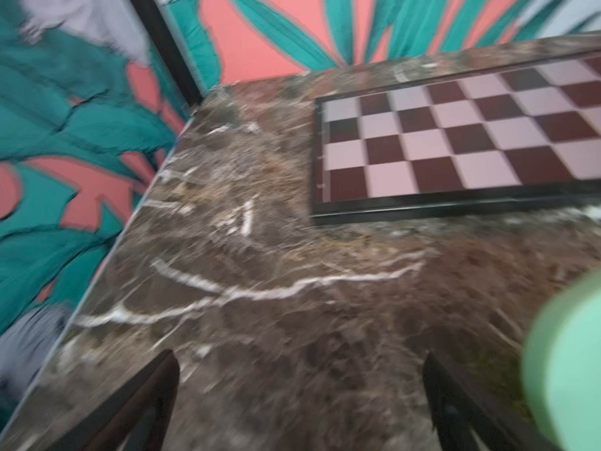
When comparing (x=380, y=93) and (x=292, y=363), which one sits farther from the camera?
(x=380, y=93)

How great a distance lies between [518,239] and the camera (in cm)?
17.6

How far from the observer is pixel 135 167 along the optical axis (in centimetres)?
35.5

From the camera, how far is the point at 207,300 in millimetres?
199

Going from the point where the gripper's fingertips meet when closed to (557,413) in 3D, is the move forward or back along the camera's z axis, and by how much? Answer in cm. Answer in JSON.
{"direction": "back", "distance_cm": 2.0}

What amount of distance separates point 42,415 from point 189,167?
0.760 feet

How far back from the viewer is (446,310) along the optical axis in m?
0.161

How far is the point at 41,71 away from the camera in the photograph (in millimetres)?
245

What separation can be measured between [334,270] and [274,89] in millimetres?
285

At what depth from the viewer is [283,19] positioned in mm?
345

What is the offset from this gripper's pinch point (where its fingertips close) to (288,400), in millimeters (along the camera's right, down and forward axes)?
(-7, 49, 56)

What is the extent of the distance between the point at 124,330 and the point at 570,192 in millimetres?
331

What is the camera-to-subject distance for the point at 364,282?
18.2 cm

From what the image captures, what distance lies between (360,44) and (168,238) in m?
0.347

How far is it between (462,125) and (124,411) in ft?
0.843

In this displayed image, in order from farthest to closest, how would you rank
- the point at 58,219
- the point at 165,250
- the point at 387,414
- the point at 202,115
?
the point at 202,115, the point at 58,219, the point at 165,250, the point at 387,414

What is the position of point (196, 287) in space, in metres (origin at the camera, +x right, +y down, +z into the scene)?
(-0.085, 0.047, 0.207)

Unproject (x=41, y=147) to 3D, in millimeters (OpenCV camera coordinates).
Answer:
(-257, -72, 246)

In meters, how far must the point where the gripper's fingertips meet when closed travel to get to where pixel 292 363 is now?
0.074

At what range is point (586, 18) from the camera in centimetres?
29.8

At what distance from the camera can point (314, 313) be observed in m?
0.177

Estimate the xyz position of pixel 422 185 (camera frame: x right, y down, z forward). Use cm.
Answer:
(8.8, -2.7, 18.2)

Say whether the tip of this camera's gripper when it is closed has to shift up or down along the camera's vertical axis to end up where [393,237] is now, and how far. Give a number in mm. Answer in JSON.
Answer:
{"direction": "up", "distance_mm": 39}

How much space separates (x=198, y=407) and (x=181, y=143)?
11.59 inches

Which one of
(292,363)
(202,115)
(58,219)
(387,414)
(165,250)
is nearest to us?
(387,414)

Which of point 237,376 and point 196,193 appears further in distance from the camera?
point 196,193

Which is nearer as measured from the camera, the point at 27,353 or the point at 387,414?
the point at 387,414
